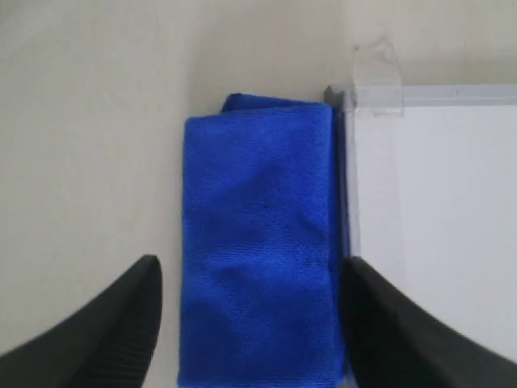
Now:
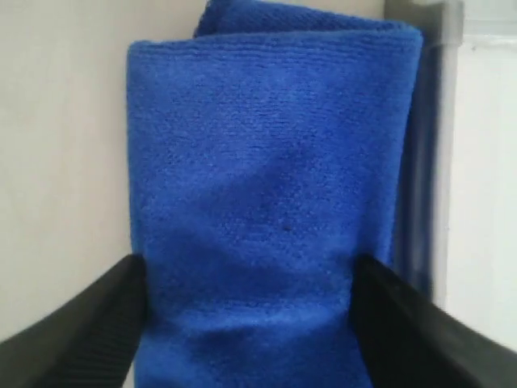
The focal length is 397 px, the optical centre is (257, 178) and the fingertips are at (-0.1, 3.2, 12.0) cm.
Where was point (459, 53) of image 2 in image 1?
[356, 116]
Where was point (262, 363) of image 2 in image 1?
[254, 286]
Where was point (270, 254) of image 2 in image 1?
[257, 221]
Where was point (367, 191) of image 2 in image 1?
[310, 186]
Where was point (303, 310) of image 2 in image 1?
[276, 254]
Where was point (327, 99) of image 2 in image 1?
[286, 140]
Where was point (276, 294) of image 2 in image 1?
[260, 243]
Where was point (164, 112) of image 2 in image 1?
[204, 151]
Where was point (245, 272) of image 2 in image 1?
[243, 231]
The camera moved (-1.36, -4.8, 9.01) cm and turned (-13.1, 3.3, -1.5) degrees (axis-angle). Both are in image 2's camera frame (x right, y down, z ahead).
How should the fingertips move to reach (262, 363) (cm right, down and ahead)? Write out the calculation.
Match in image 1: (254, 286)
Lens distortion: small
Corrected for the turn = (254, 286) rotated by (13.1, -3.3, 1.5) degrees = (230, 192)
Disparity in y = 192 - 363 = -171 px
Pixels from centre = 192 - 178 = 14 px
Depth = (focal length × move down - pixels from centre × move ahead) / disparity = (397 × (-4.8) - 14 × 9.01) / (-171) = (-1905.6 - 126.14) / (-171) = -2031.74 / (-171) = 11.9 cm
Right of the camera = (x - centre x) × depth / focal length = (262 - 257) × 11.9 / 397 = 0.1 cm
Down from the camera = (y - centre y) × depth / focal length = (363 - 178) × 11.9 / 397 = 5.5 cm
From the fingertips = (right, down, depth) - fingertips = (0.1, 5.5, 11.9) - (-0.1, 3.2, 12.0) = (0.2, 2.3, -0.1) cm
Would the fingertips close on that exact spot? no
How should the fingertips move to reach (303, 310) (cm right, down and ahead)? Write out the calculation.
Match in image 1: (276, 254)
Lens distortion: small
Corrected for the turn = (276, 254) rotated by (13.1, -3.3, 1.5) degrees = (252, 162)
Disparity in y = 162 - 310 = -148 px
Pixels from centre = 162 - 178 = -16 px
Depth = (focal length × move down - pixels from centre × move ahead) / disparity = (397 × (-4.8) - (-16) × 9.01) / (-148) = (-1905.6 - (-144.16)) / (-148) = -1761.44 / (-148) = 11.9 cm
Right of the camera = (x - centre x) × depth / focal length = (303 - 257) × 11.9 / 397 = 1.4 cm
Down from the camera = (y - centre y) × depth / focal length = (310 - 178) × 11.9 / 397 = 4.0 cm
From the fingertips = (right, down, depth) - fingertips = (1.4, 4.0, 11.9) - (-0.1, 3.2, 12.0) = (1.5, 0.8, -0.1) cm
Would the fingertips close on that exact spot? yes
